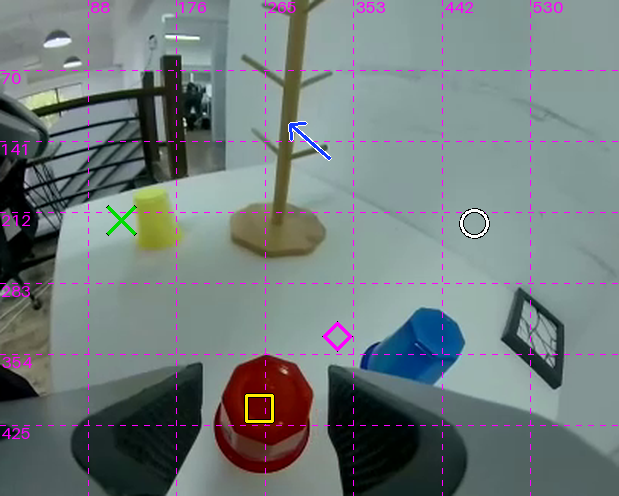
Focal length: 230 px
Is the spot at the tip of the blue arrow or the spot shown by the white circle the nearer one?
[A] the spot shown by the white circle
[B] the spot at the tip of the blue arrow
B

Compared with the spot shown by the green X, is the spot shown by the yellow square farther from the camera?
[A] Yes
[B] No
B

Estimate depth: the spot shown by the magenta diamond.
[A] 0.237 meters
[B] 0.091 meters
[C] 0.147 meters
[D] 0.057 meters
A

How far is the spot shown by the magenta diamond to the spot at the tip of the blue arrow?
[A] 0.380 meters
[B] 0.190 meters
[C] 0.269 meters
C

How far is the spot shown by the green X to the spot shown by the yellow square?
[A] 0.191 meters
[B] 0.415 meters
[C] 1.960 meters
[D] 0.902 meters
B

